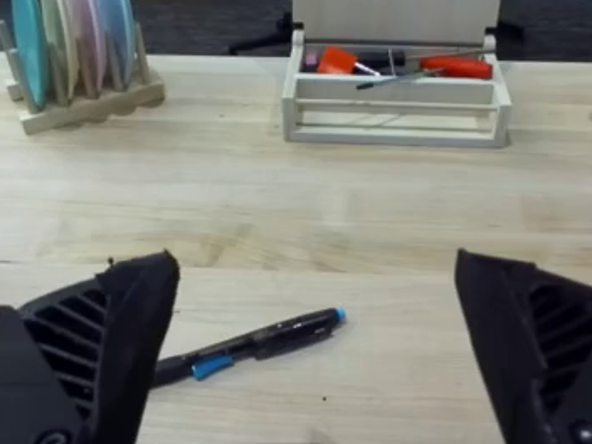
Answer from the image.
Q: Work out which of the spot at pixel (545,15) and the pen at pixel (251,343) is closer to the camera.
A: The pen at pixel (251,343)
Q: For my depth test, please say which of the spot at pixel (142,184) and the spot at pixel (379,264) is the farther object.
A: The spot at pixel (142,184)
Q: how far away is the spot at pixel (485,133) from the camera in this shot
A: About 50.5 centimeters
